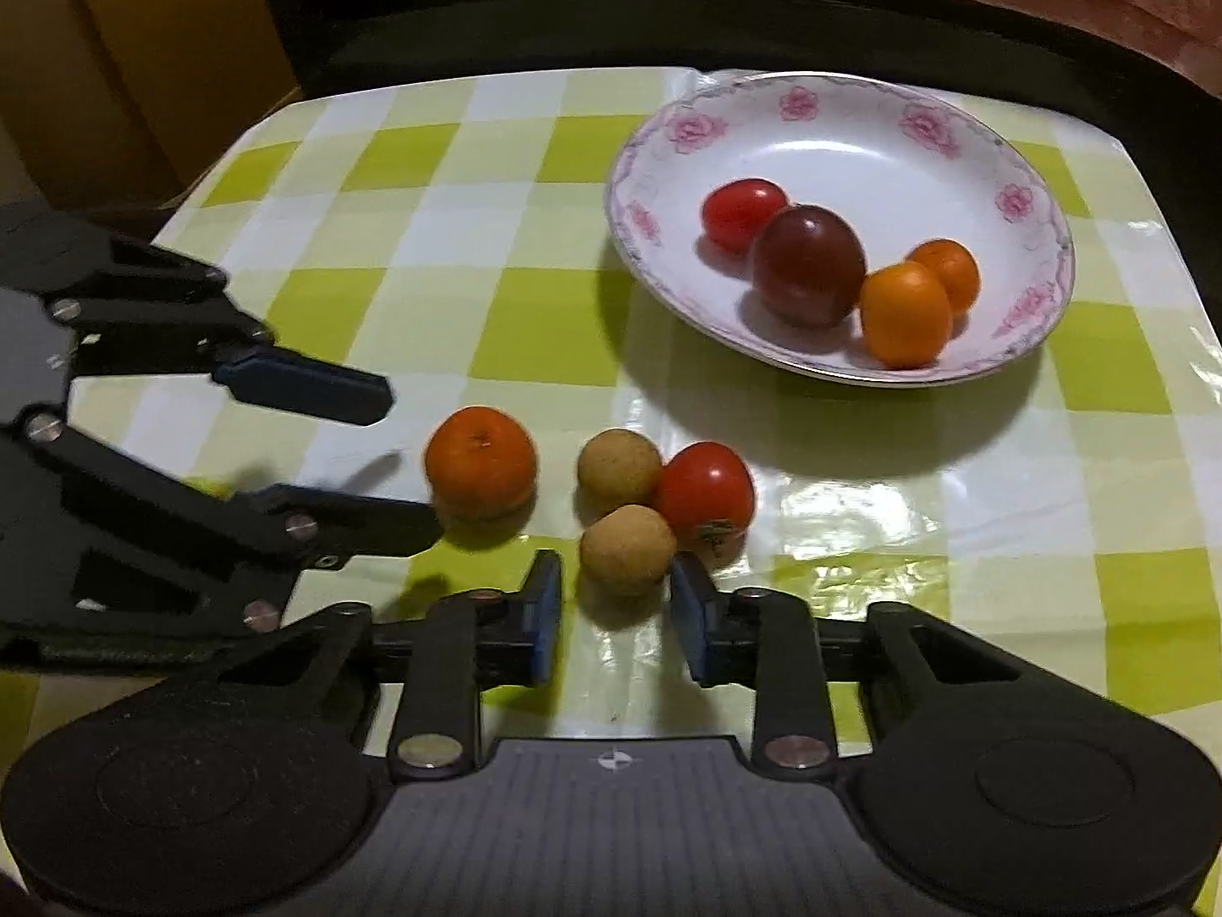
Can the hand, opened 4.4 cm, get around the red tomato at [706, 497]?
Yes.

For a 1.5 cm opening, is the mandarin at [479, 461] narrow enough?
No.

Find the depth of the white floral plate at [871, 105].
~26 cm.

